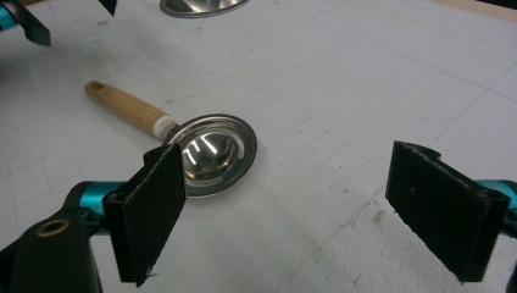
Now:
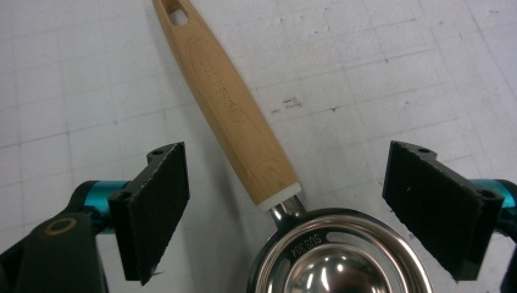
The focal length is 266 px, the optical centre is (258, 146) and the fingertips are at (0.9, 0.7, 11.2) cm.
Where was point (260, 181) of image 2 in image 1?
[149, 119]
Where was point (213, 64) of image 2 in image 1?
[119, 93]
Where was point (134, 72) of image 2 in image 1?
[80, 121]
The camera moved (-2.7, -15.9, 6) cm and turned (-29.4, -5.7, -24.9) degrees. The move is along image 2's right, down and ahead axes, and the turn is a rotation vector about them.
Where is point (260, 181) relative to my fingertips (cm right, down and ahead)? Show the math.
Same point in image 1: (149, 119)
Lens distortion: small
With the camera's turn undone = (149, 119) rotated by (29.4, 5.7, 24.9) degrees = (214, -86)
Disparity in y = -86 - 181 = -267 px
Pixels from centre = -86 - 146 = -232 px
Depth = (focal length * move down - pixels from centre * move ahead) / disparity = (266 * (-15.9) - (-232) * 6) / (-267) = (-4229.4 - (-1392)) / (-267) = -2837.4 / (-267) = 10.6 cm
Right of the camera = (x - centre x) * depth / focal length = (260 - 258) * 10.6 / 266 = 0.1 cm
Down from the camera = (y - centre y) * depth / focal length = (181 - 146) * 10.6 / 266 = 1.4 cm
Offset = (right, down, depth) - fingertips = (0.1, 1.4, 10.6) - (0.9, 0.7, 11.2) = (-0.8, 0.7, -0.6) cm
If I closed now, would that point be between the fingertips? yes
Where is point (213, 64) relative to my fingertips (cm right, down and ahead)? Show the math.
Same point in image 1: (119, 93)
Lens distortion: small
With the camera's turn undone = (119, 93) rotated by (29.4, 5.7, 24.9) degrees = (189, -145)
Disparity in y = -145 - 64 = -209 px
Pixels from centre = -145 - 146 = -291 px
Depth = (focal length * move down - pixels from centre * move ahead) / disparity = (266 * (-15.9) - (-291) * 6) / (-209) = (-4229.4 - (-1746)) / (-209) = -2483.4 / (-209) = 11.9 cm
Right of the camera = (x - centre x) * depth / focal length = (213 - 258) * 11.9 / 266 = -2.0 cm
Down from the camera = (y - centre y) * depth / focal length = (64 - 146) * 11.9 / 266 = -3.7 cm
Offset = (right, down, depth) - fingertips = (-2.0, -3.7, 11.9) - (0.9, 0.7, 11.2) = (-2.9, -4.4, 0.7) cm
If I closed now, would that point be between the fingertips? no
